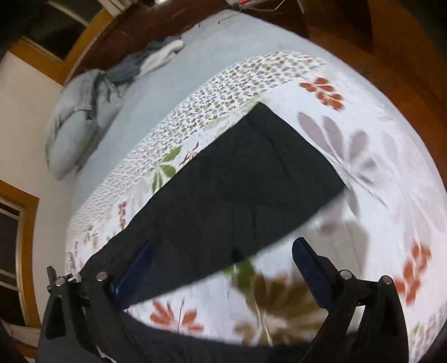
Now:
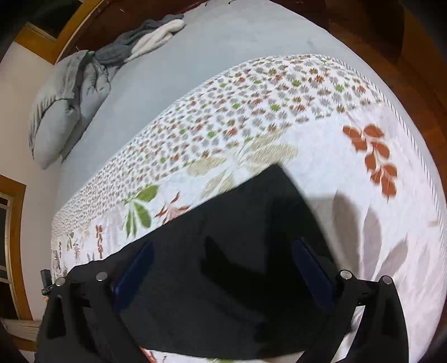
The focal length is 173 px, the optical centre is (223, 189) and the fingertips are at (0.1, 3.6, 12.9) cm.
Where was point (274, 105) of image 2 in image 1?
[255, 82]
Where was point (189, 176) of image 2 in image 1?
[205, 131]
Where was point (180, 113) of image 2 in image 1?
[194, 100]
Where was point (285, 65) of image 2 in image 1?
[260, 59]
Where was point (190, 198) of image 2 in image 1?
[206, 143]
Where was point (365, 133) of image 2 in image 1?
[315, 83]
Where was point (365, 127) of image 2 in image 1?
[314, 80]
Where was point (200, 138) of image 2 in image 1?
[210, 109]
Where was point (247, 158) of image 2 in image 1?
[242, 111]
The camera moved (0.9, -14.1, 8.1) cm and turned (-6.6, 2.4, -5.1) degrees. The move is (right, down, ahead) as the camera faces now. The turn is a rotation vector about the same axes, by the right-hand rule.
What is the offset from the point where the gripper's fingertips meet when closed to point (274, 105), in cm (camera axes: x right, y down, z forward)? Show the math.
In image 1: (255, 82)
Lens distortion: too large to triangulate
Estimated depth ~ 20.3 cm
Right of the camera ~ 6.8 cm
Down from the camera ~ -11.1 cm
Offset = (right, down, depth) - fingertips = (6.8, -11.1, 20.3) - (0.1, 3.6, 12.9) = (6.7, -14.7, 7.4) cm
Is that point where the fingertips would close? no
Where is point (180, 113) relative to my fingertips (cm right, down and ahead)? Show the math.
In image 1: (194, 100)
Lens distortion: too large to triangulate
Estimated depth ~ 29.4 cm
Right of the camera ~ -8.1 cm
Down from the camera ~ -14.4 cm
Offset = (right, down, depth) - fingertips = (-8.1, -14.4, 29.4) - (0.1, 3.6, 12.9) = (-8.2, -18.0, 16.5) cm
Is that point where the fingertips would close? no
